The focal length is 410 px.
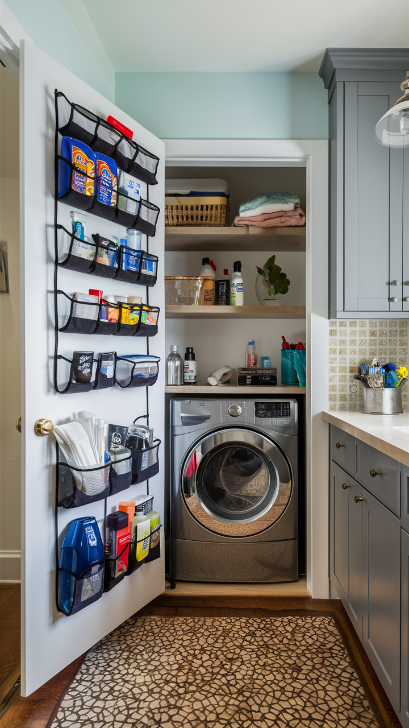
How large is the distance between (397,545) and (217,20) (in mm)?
2092

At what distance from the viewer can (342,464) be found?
1.83 metres

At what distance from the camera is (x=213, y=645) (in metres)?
1.71

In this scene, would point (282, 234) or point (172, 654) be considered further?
point (282, 234)

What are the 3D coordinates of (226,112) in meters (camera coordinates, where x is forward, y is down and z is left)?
(2.07, -1.25, -0.11)

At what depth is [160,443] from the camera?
1.86 m

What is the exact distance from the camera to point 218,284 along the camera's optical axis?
8.02 feet

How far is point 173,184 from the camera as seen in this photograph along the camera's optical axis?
2.28 metres

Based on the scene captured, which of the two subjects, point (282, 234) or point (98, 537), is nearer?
point (98, 537)

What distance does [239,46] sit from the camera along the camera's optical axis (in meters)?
1.88

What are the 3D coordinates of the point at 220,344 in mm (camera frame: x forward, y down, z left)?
(2639, -121, -99)

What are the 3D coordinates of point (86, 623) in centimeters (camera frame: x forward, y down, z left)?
(154, 96, 44)

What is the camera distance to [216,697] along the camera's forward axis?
4.74 ft

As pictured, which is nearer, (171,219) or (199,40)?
(199,40)

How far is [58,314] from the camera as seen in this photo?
1.39m

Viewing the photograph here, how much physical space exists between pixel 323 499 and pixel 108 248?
60.8 inches

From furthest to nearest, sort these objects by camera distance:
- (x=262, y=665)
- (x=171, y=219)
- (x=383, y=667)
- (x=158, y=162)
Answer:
(x=171, y=219)
(x=158, y=162)
(x=262, y=665)
(x=383, y=667)

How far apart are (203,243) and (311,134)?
2.55 feet

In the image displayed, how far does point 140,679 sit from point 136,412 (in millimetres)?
1000

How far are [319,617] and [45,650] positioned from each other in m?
1.19

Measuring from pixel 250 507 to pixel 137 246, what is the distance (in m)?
1.41

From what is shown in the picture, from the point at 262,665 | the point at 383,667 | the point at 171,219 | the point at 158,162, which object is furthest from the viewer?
the point at 171,219

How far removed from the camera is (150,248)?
1.92m
